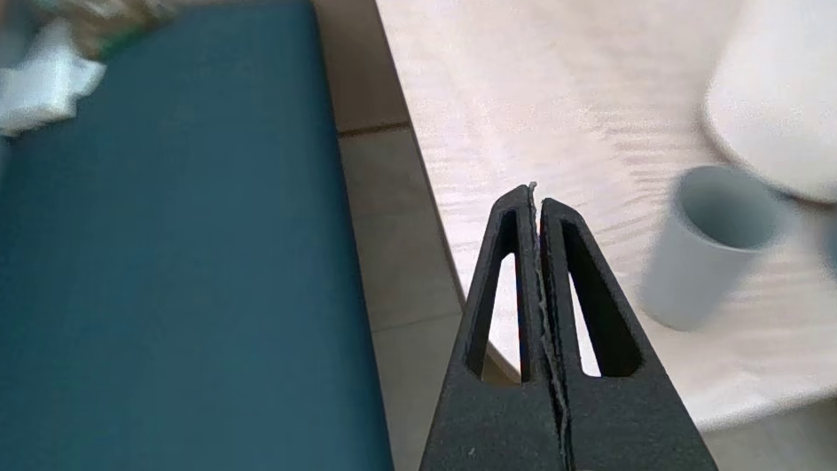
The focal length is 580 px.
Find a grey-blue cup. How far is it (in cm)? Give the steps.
Position in the image: (728, 215)
Edge pixels: (643, 305), (755, 177)
Size in the image = sqrt((755 - 643)^2 + (305 - 177)^2) = 170 px
True size: about 12.8 cm
Distance from the camera = focal length * true size / size in the image = 580 * 12.8 / 170 = 43.7 cm
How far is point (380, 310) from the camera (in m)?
1.280
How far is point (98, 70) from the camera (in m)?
1.070
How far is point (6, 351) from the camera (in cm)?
71.7
